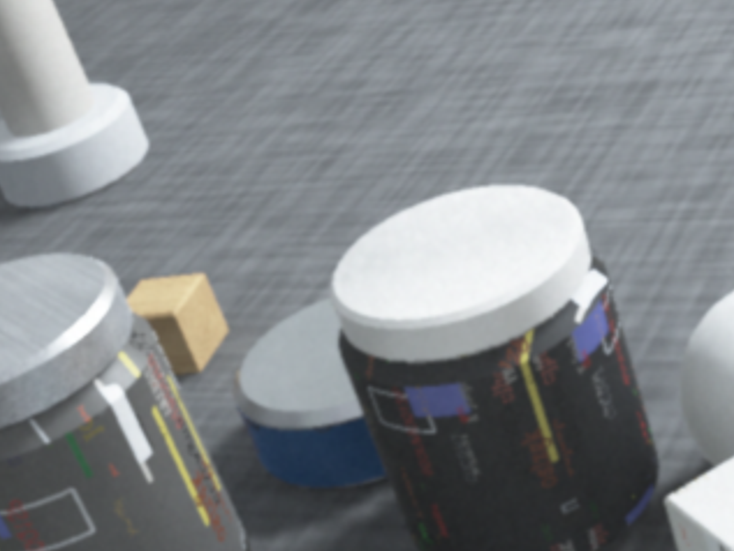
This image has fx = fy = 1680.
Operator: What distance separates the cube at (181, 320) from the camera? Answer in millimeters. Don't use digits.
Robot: Six hundred eighty-two millimetres.
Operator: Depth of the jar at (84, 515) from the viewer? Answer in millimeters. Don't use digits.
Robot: Four hundred twenty-two millimetres.
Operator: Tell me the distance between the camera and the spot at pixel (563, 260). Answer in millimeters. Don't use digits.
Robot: Four hundred seventy-eight millimetres.
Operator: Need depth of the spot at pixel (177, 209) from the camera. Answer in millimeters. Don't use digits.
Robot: Eight hundred forty-two millimetres.
